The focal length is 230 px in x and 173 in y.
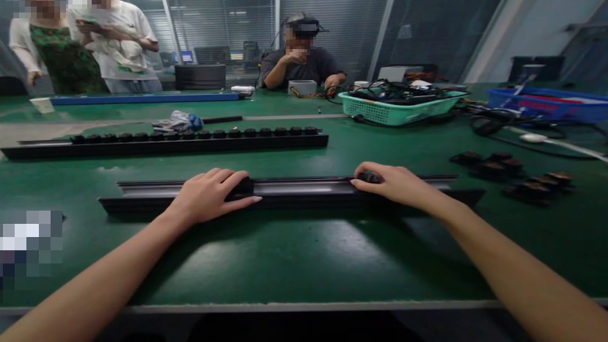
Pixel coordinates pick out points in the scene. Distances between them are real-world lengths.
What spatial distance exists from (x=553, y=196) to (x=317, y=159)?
1.335 ft

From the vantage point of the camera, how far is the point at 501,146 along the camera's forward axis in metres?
0.698

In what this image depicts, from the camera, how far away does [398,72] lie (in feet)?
4.302

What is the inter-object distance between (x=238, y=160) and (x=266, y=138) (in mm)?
117

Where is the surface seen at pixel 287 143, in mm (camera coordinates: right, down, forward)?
(-51, -105, 652)

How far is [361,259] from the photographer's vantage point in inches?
13.06

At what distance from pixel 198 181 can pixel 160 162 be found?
28.5 cm

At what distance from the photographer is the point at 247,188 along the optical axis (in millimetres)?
370

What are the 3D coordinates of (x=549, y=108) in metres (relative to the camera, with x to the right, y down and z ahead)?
(0.824, -0.293, 0.955)

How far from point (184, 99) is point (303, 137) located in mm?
917

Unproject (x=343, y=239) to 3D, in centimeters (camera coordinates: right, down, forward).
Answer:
(5.1, 13.0, 35.5)

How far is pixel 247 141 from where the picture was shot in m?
0.623

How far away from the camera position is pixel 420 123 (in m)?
0.906

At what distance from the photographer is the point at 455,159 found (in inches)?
24.30

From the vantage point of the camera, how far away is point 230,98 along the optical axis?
3.855 ft

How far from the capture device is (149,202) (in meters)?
0.401
